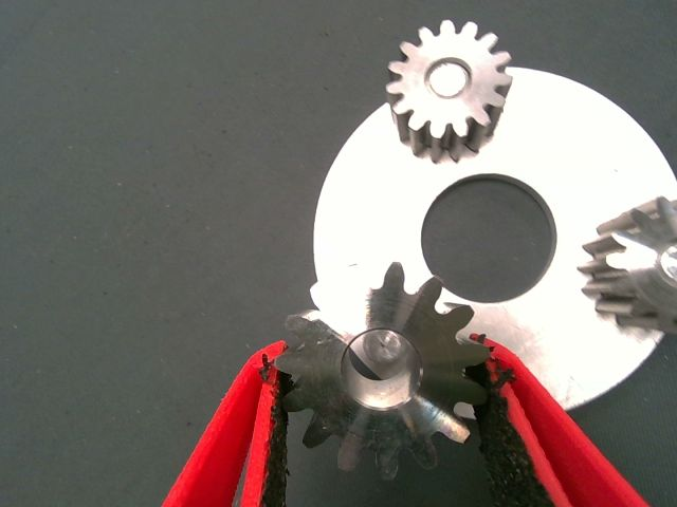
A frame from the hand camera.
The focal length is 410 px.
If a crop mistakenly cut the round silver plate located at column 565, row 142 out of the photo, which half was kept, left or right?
left
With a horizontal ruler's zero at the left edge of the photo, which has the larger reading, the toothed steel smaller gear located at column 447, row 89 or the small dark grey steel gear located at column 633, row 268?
the small dark grey steel gear
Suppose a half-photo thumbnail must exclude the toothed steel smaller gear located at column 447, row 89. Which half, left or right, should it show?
left
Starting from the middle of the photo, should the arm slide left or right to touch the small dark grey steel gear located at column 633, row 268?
right
